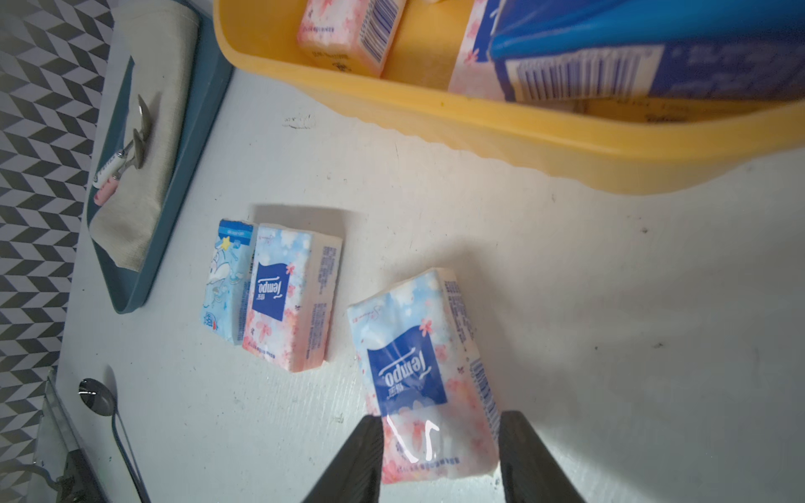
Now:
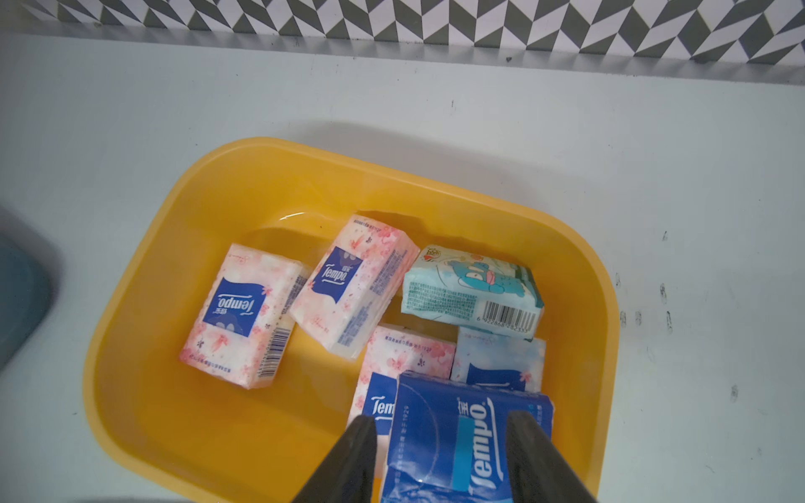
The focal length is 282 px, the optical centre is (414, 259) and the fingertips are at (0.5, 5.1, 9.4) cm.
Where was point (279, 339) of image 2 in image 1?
[387, 14]
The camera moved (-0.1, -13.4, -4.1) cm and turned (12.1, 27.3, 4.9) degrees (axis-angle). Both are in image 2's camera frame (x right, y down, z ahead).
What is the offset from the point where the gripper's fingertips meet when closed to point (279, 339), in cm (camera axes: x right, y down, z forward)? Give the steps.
Same point in image 1: (387, 14)
Lens distortion: small
With the camera's turn undone = (387, 14) rotated by (-12.1, -27.3, -4.9) degrees = (229, 80)
Disparity in y = 80 - 339 = -259 px
Pixels from centre = 80 - 259 = -179 px
Depth = (focal length × move down - pixels from centre × move ahead) / disparity = (282 × (-13.4) - (-179) × (-4.1)) / (-259) = (-3778.8 - 733.9) / (-259) = -4512.7 / (-259) = 17.4 cm
Right of the camera ≈ -8.3 cm
Down from the camera ≈ 4.6 cm
Offset = (right, down, depth) - fingertips = (-8.3, 4.6, 17.4) - (0.5, 5.1, 9.4) = (-8.8, -0.5, 8.0) cm
Between the fingers? no
